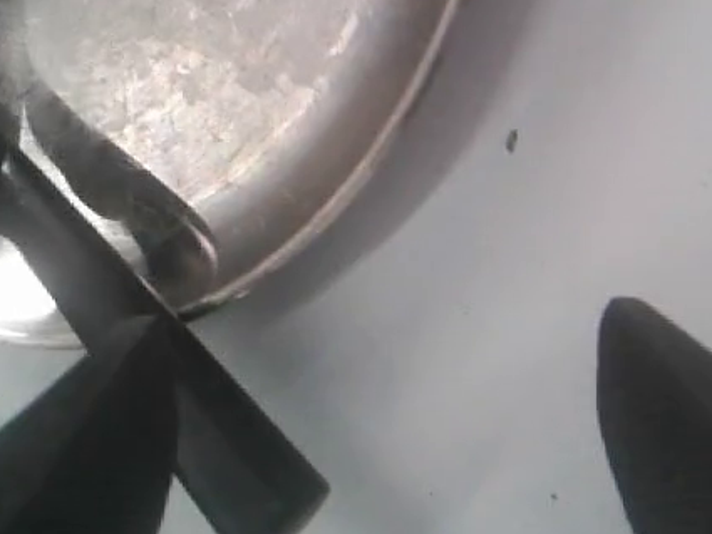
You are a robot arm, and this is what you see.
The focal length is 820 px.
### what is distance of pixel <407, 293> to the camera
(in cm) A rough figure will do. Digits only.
18

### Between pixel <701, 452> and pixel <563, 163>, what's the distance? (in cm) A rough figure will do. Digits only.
8

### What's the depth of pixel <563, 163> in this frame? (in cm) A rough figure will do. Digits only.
17

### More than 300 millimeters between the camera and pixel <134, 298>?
no

